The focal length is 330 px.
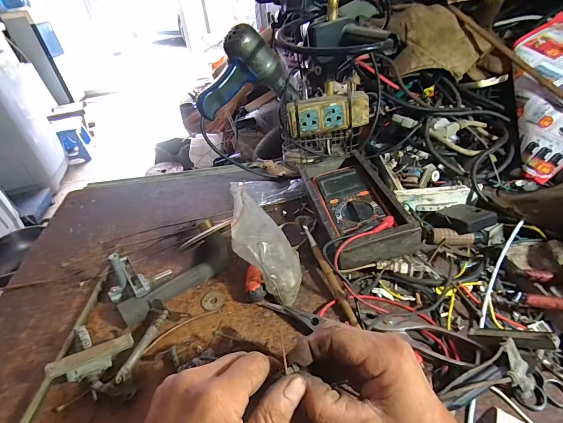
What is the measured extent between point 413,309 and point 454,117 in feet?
1.186

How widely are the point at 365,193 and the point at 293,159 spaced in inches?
8.07

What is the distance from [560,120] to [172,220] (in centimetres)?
60.9

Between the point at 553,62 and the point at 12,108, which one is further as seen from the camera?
the point at 12,108

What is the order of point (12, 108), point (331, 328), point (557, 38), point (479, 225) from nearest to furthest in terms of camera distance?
point (331, 328) → point (479, 225) → point (557, 38) → point (12, 108)

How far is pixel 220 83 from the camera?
533 mm

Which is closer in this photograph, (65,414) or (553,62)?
(65,414)

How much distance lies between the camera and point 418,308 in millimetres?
390

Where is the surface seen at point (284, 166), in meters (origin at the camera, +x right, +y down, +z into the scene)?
(0.006, -0.090, 0.660)

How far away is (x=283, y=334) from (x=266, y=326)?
23 millimetres

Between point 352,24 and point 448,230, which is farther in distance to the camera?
point 352,24

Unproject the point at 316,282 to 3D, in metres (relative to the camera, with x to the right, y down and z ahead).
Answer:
(0.046, 0.092, 0.430)

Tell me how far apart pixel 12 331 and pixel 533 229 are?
65.5 centimetres

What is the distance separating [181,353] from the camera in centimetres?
35.7

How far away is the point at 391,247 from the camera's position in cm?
41.7

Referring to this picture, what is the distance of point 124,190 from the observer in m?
0.620

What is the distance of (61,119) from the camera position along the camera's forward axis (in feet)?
7.966

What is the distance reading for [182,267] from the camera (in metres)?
0.462

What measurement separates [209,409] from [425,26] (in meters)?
0.694

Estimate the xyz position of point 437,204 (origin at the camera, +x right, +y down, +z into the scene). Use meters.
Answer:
(0.239, -0.011, 0.508)

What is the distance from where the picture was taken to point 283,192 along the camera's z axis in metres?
0.576

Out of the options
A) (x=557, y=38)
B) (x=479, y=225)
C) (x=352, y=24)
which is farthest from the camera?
(x=557, y=38)

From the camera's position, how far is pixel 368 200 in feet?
1.576
